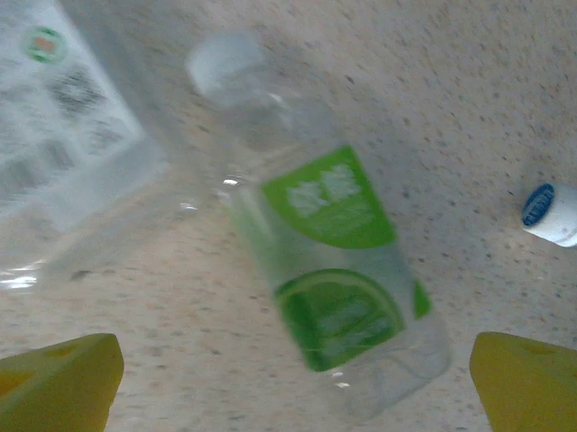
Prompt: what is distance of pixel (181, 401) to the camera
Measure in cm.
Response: ~16.9 centimetres

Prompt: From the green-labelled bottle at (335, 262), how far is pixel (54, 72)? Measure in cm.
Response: ~12.1 centimetres

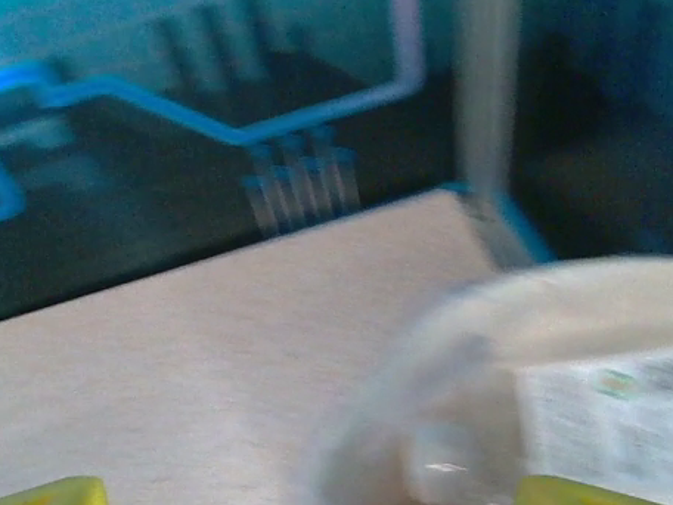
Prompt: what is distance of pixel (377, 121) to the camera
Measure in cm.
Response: ~68.5 centimetres

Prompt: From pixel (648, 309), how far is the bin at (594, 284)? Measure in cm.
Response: ~3.0 centimetres

